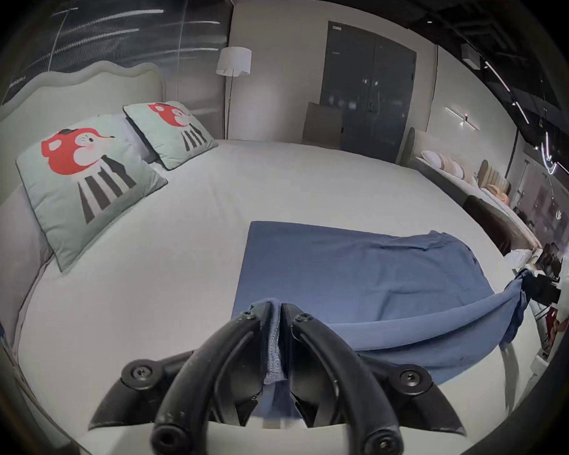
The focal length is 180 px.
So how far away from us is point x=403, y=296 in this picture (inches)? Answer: 9.4in
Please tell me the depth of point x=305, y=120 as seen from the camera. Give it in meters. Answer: 1.564m
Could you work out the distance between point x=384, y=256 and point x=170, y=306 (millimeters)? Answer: 377mm
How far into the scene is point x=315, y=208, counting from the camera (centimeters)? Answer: 43.0cm
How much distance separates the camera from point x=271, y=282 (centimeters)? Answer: 24.9cm
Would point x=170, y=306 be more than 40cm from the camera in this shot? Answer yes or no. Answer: no
